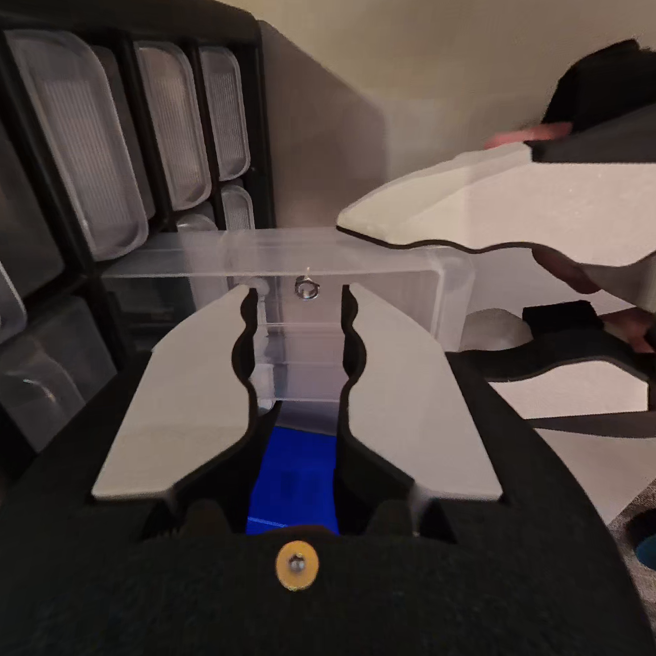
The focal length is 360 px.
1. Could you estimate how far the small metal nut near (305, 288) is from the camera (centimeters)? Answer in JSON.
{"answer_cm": 13.4}
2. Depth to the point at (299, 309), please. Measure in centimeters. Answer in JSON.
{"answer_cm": 14.2}
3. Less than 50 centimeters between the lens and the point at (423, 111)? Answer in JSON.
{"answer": true}
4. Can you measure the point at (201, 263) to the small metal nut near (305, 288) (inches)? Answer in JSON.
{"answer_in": 1.6}
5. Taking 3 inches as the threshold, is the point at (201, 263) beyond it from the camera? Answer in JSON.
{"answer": true}
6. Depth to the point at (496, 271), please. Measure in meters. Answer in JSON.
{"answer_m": 0.248}
